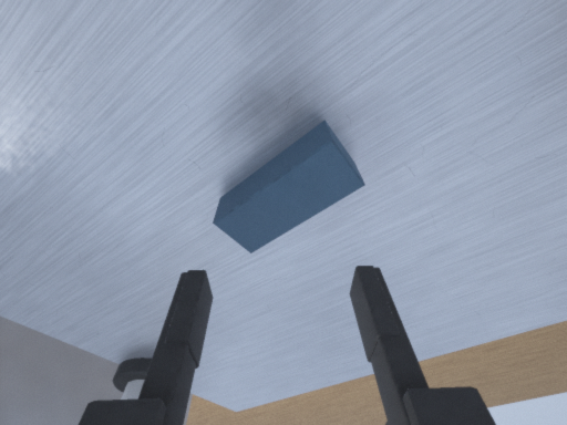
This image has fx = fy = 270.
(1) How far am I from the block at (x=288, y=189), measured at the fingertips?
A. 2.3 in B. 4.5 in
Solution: A
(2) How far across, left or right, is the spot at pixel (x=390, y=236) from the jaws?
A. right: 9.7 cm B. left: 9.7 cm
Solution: A
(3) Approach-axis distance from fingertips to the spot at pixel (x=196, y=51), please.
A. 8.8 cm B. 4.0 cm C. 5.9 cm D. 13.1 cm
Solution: A
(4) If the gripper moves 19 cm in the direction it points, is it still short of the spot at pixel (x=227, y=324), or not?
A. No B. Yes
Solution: A
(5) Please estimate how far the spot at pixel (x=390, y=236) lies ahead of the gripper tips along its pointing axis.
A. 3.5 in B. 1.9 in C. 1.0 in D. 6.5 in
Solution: A
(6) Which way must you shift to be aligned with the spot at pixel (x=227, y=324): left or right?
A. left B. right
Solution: A
